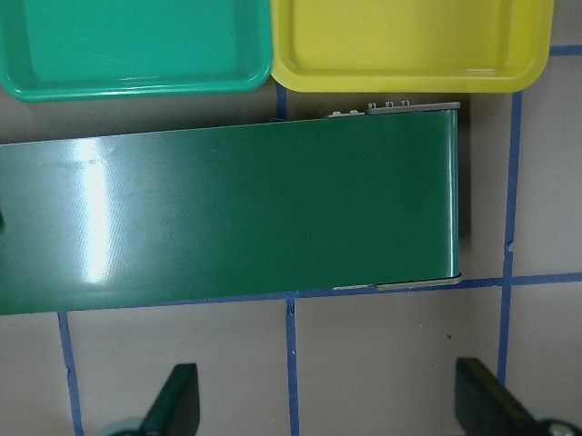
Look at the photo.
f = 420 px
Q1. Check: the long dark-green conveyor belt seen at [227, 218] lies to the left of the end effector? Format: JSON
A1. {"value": true}

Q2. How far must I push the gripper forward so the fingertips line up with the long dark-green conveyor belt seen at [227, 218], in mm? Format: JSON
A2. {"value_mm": 215}

